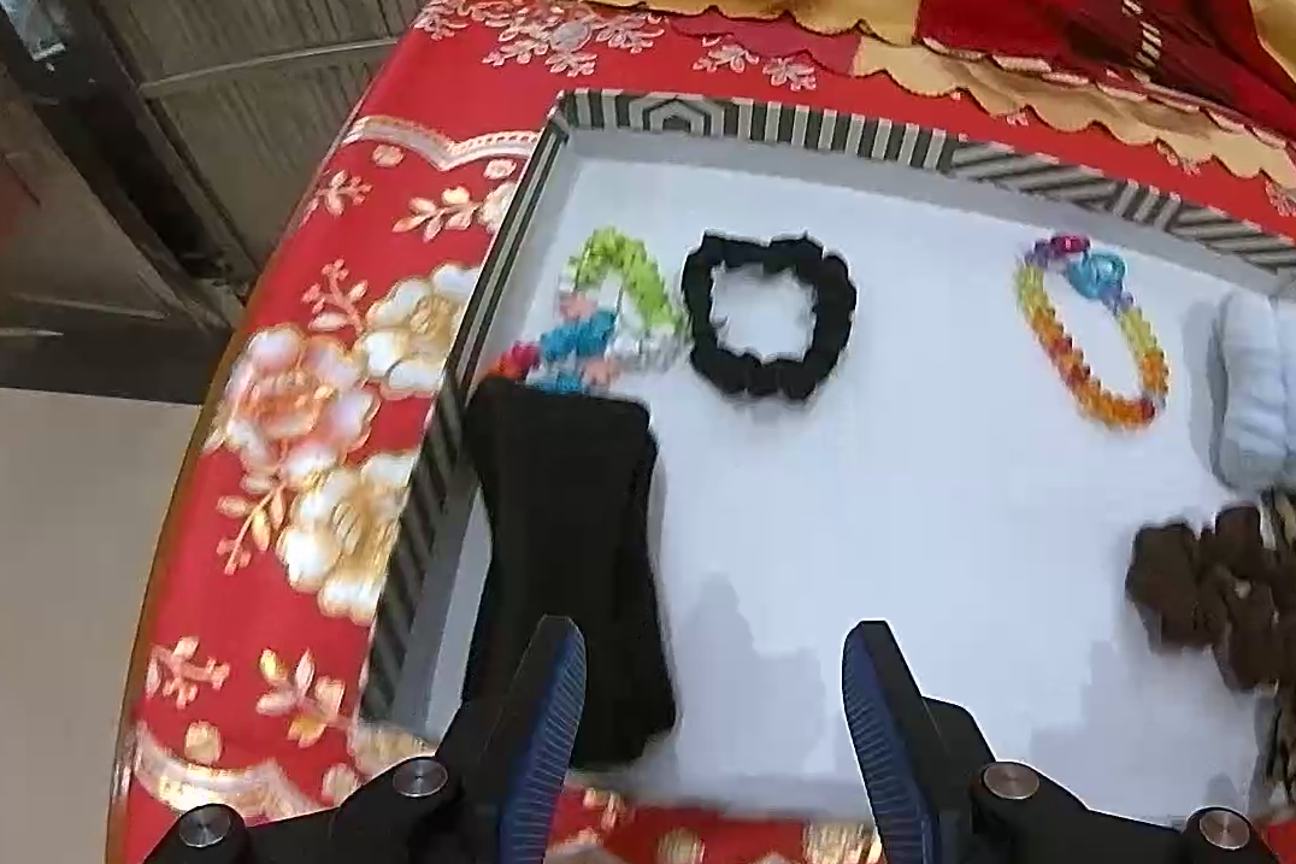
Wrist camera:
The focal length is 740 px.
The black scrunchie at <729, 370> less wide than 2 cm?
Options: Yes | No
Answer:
No
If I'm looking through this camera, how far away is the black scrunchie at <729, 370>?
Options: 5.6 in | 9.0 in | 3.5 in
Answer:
9.0 in
